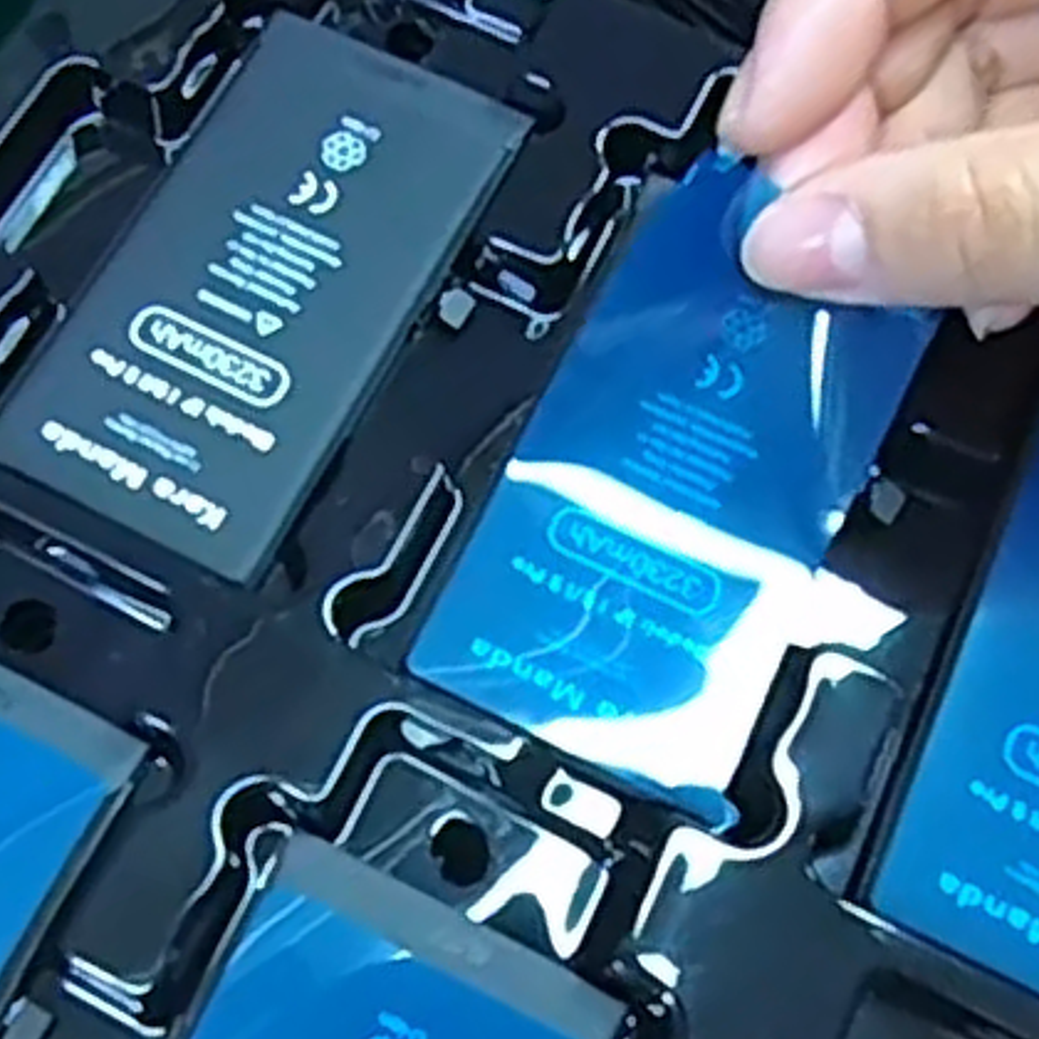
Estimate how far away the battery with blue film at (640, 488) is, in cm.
19.2
